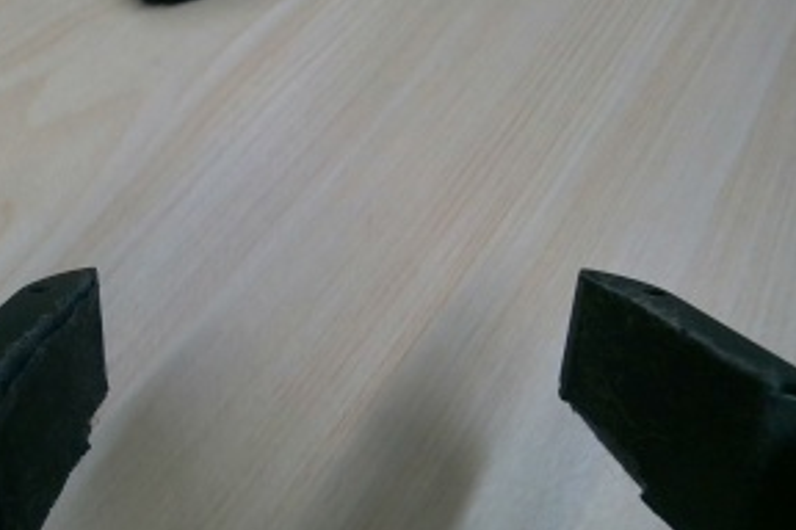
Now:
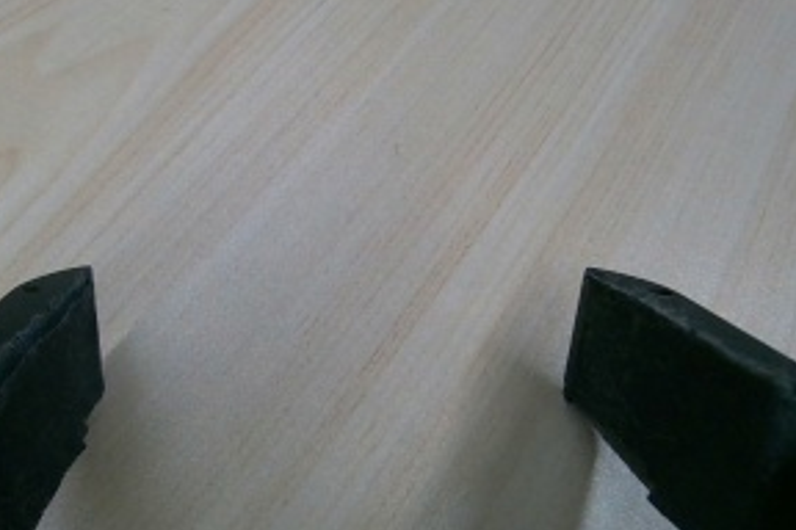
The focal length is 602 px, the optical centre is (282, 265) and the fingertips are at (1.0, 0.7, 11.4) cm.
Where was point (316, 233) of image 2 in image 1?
[318, 272]
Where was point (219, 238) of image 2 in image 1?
[216, 290]
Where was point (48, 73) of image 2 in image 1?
[40, 124]
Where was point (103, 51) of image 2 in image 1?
[95, 103]
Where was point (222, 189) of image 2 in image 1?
[215, 245]
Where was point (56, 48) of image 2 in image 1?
[48, 98]
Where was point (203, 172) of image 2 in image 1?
[196, 228]
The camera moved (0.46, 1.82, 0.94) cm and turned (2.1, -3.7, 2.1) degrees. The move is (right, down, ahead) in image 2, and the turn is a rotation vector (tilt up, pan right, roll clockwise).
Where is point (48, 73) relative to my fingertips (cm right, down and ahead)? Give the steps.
Same point in image 1: (40, 124)
Lens distortion: small
With the camera's turn undone = (40, 124) rotated by (-2.1, 3.7, -2.1) degrees = (81, 158)
Shift in y = 158 - 73 = 85 px
Pixels from centre = 158 - 265 = -107 px
Depth = (focal length * move down - pixels from centre * move ahead) / shift = (602 * 1.82 - (-107) * 0.94) / 85 = (1095.64 - (-100.58)) / 85 = 1196.22 / 85 = 14.1 cm
Right of the camera = (x - centre x) * depth / focal length = (48 - 282) * 14.1 / 602 = -5.5 cm
Down from the camera = (y - centre y) * depth / focal length = (73 - 265) * 14.1 / 602 = -4.5 cm
From the fingertips = (right, down, depth) - fingertips = (-5.5, -4.5, 14.1) - (1.0, 0.7, 11.4) = (-6.5, -5.2, 2.7) cm
Between the fingers? no
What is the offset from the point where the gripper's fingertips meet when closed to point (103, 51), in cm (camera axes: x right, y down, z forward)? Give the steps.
Same point in image 1: (95, 103)
Lens distortion: small
With the camera's turn undone = (95, 103) rotated by (-2.1, 3.7, -2.1) degrees = (133, 135)
Shift in y = 135 - 51 = 84 px
Pixels from centre = 135 - 265 = -130 px
Depth = (focal length * move down - pixels from centre * move ahead) / shift = (602 * 1.82 - (-130) * 0.94) / 84 = (1095.64 - (-122.2)) / 84 = 1217.84 / 84 = 14.5 cm
Right of the camera = (x - centre x) * depth / focal length = (103 - 282) * 14.5 / 602 = -4.3 cm
Down from the camera = (y - centre y) * depth / focal length = (51 - 265) * 14.5 / 602 = -5.2 cm
From the fingertips = (right, down, depth) - fingertips = (-4.3, -5.2, 14.5) - (1.0, 0.7, 11.4) = (-5.3, -5.9, 3.1) cm
Between the fingers? no
